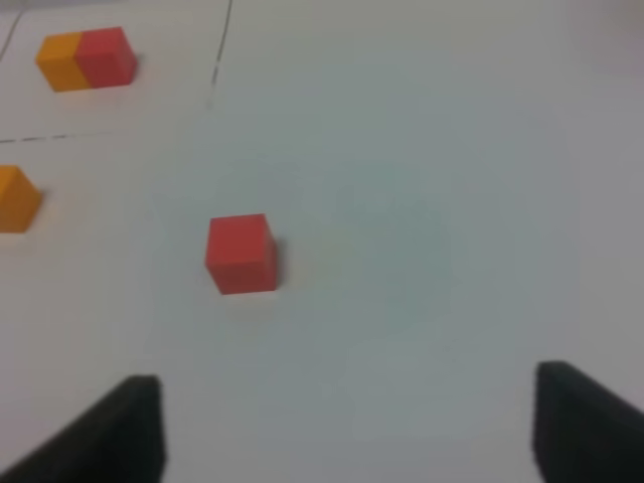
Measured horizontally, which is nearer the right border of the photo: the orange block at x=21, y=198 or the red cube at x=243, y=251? The red cube
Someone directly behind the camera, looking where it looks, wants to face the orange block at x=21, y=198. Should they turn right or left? Left
